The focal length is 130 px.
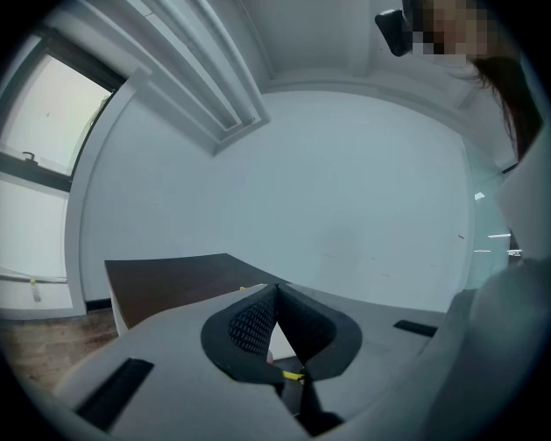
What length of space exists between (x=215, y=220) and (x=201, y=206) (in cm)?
26.4

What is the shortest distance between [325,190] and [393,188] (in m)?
0.506

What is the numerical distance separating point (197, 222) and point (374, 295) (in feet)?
5.242

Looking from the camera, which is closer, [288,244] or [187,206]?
[288,244]

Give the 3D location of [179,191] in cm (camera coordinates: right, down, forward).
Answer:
(-90.4, -27.2, 107.0)

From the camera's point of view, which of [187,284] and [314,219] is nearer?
[187,284]

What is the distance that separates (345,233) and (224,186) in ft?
3.547

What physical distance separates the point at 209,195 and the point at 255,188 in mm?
507

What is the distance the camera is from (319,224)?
0.864 meters

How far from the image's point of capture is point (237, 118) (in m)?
1.235

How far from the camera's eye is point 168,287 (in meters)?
0.381

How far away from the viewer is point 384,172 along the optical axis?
0.767m

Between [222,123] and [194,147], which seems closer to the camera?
[194,147]

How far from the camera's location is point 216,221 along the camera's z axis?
1136mm

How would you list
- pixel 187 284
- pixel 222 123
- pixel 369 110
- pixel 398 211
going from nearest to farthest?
pixel 187 284
pixel 398 211
pixel 369 110
pixel 222 123

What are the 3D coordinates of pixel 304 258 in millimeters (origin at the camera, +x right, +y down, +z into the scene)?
(194, 254, 859)

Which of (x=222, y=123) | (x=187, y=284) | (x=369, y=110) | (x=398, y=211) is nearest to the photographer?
(x=187, y=284)

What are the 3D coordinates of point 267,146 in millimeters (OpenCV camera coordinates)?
(-71, -663, 1100)

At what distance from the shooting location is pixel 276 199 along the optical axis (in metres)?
0.990

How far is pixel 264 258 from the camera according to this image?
944 mm

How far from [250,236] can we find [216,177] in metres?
0.714

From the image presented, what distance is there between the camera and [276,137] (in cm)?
109.0

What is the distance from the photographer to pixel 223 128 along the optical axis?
1.291 metres
